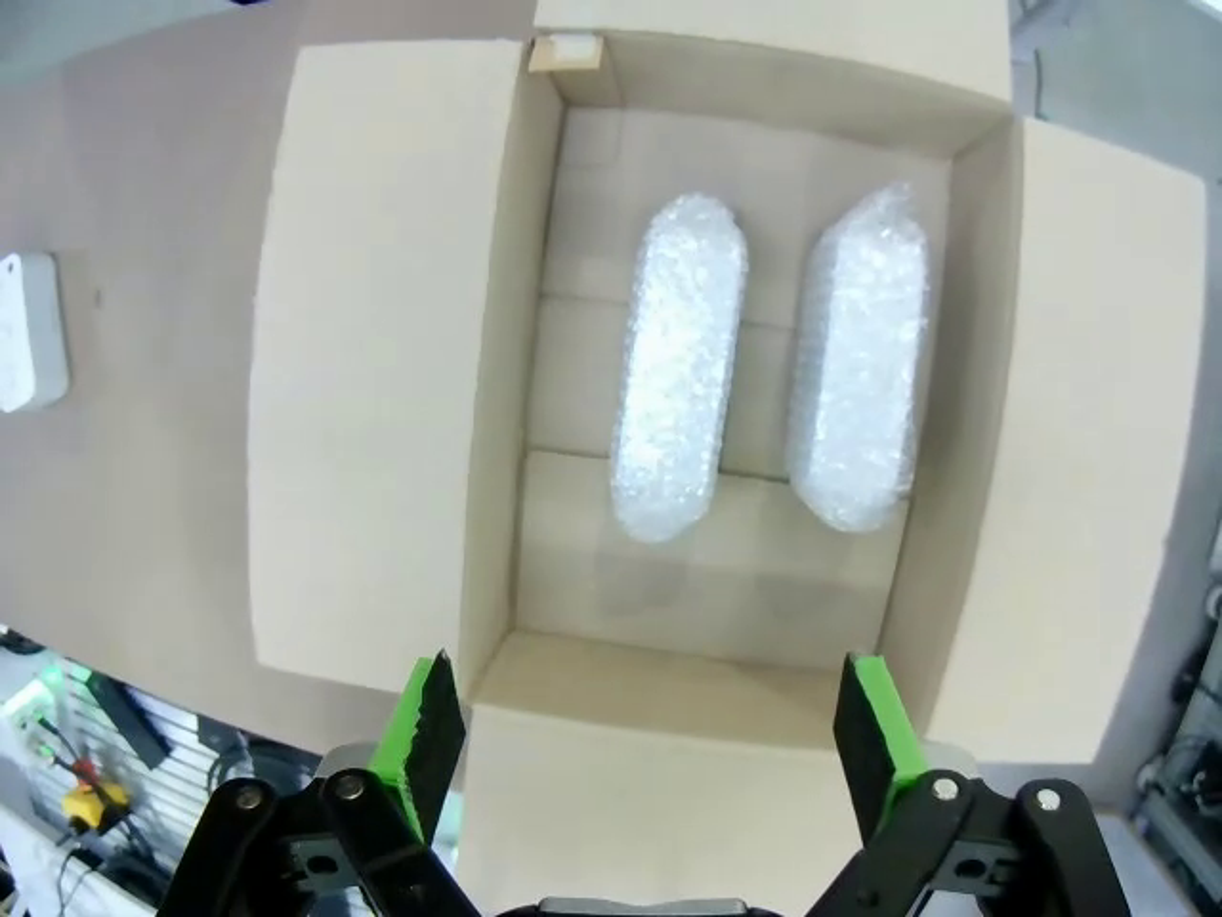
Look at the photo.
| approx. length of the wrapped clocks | 18.1 centimetres |
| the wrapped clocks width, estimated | 5.5 centimetres |
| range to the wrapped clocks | 33.5 centimetres |
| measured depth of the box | 32.0 centimetres |
